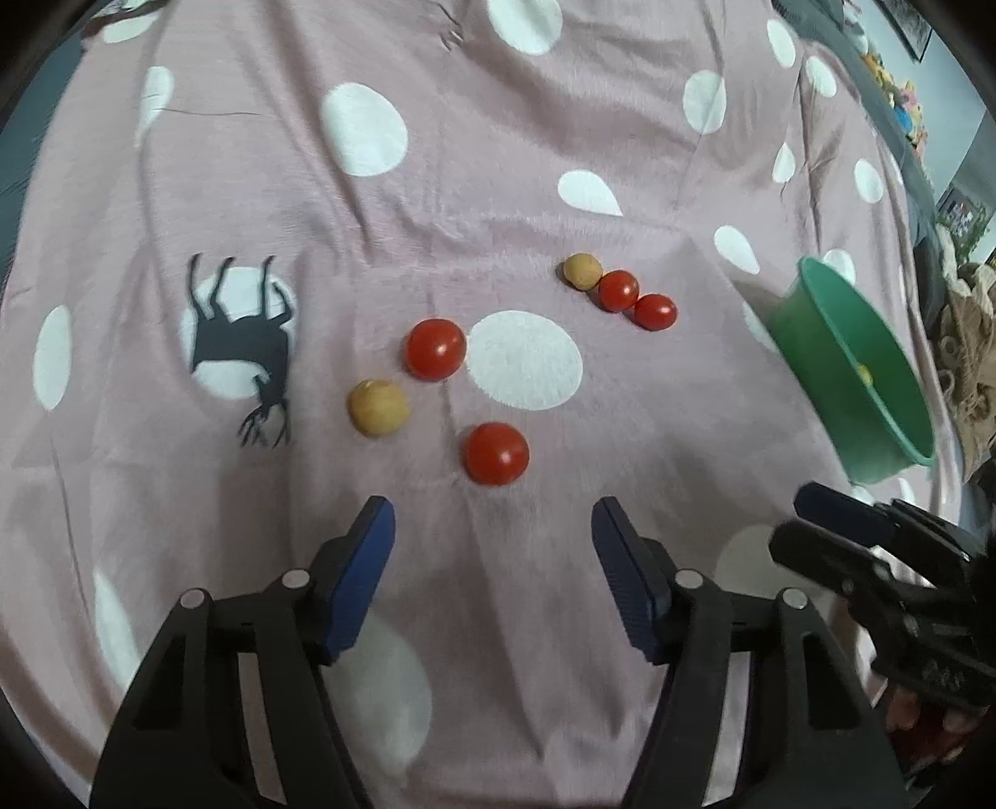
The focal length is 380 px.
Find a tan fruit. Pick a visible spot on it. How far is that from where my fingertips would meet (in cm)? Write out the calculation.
Where the fingertips would meet: at (497, 506), depth ~ 13.1 cm
Tan fruit: at (378, 408), depth ~ 16.1 cm
Forward = object depth - fingertip depth = 16.1 - 13.1 = 3.0 cm
Right of the fingertips ~ -5.2 cm
Down from the fingertips ~ -3.4 cm
Total distance = sqrt(forward**2 + right**2 + down**2) = sqrt(3.0**2 + (-5.2)**2 + (-3.4)**2) = 6.9 cm
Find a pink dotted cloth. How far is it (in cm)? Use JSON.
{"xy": [436, 187], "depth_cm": 22.0}
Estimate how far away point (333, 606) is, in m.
0.068
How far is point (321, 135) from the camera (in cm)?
17.1
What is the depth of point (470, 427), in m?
0.184
